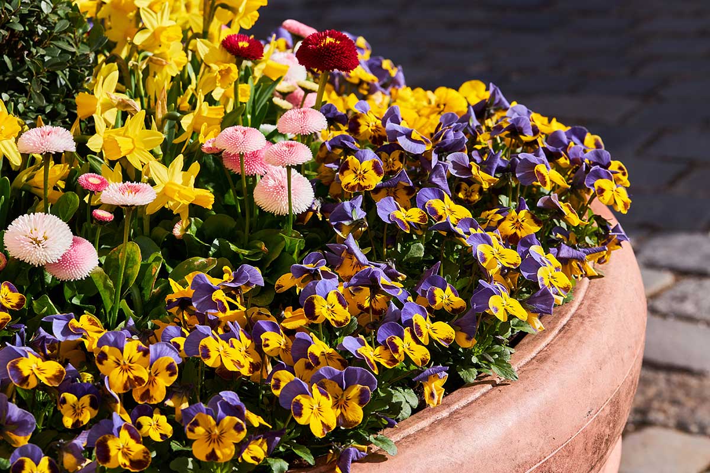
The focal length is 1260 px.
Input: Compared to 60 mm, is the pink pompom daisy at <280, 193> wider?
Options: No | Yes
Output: No
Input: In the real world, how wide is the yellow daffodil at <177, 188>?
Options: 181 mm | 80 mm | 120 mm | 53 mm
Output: 53 mm
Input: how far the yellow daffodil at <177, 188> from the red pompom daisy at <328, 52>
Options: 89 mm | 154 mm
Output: 154 mm
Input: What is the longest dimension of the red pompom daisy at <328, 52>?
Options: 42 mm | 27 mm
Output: 42 mm
